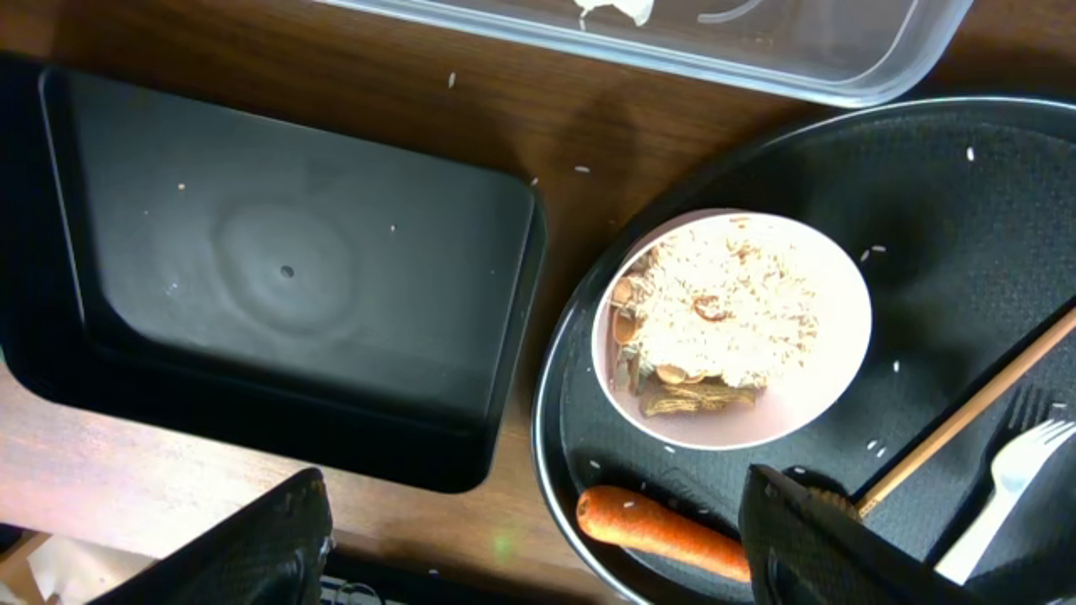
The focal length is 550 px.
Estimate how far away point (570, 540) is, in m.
0.346
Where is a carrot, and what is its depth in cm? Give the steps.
Location: (626, 520)
Edge pixels: (659, 554), (672, 511)
Apparent size = sqrt((672 - 659)^2 + (554 - 511)^2) = 45 px
True size: about 2.7 cm
Distance = focal length * true size / apparent size = 550 * 2.7 / 45 = 33.0 cm
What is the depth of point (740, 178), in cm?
25.4
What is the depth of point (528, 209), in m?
0.272
